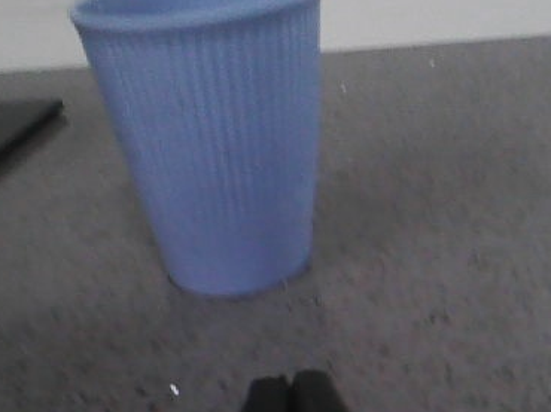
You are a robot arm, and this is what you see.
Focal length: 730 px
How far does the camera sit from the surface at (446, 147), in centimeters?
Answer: 37.2 centimeters
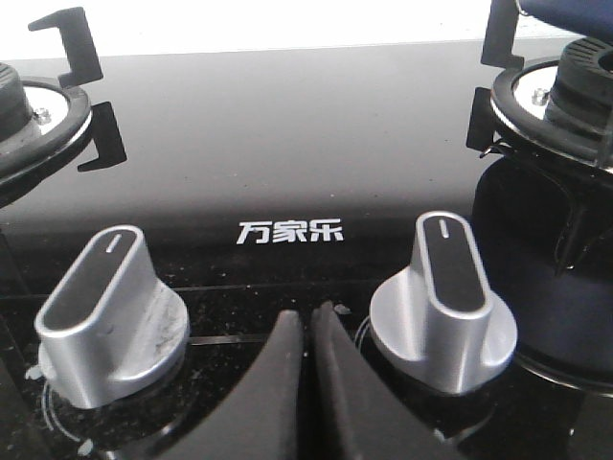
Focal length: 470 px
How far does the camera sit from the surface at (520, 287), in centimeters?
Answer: 19.1 centimeters
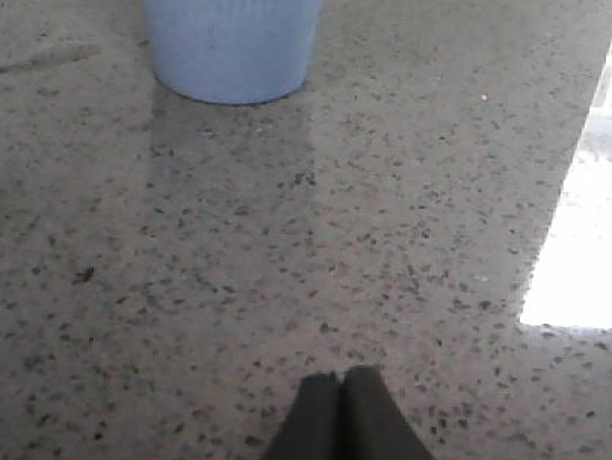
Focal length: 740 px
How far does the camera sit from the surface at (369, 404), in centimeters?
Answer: 9.5 centimeters
